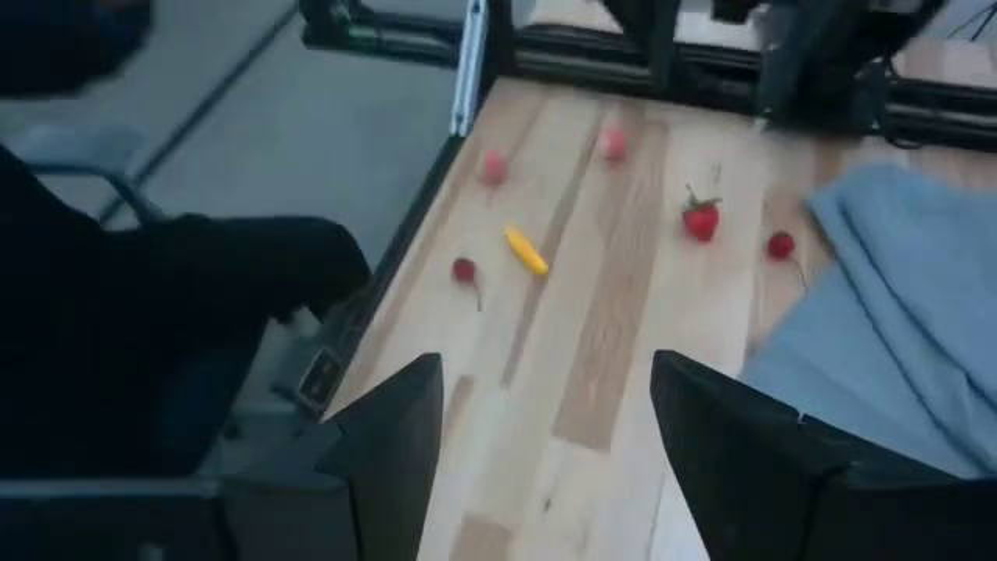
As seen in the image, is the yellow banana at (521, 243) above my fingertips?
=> Yep.
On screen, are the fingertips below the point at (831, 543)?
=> Nope.
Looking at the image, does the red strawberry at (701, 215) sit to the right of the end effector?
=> yep
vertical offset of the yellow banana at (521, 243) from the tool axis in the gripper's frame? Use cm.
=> The gripper's vertical error to the yellow banana at (521, 243), expressed in its own frame, is 8 cm down.
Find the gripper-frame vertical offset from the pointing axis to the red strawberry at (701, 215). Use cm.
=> The gripper's vertical error to the red strawberry at (701, 215), expressed in its own frame, is 5 cm down.
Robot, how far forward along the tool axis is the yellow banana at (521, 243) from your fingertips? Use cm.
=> The axial distance from the jaws to the yellow banana at (521, 243) is 37 cm.
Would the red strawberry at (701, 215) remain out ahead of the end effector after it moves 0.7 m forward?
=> nope
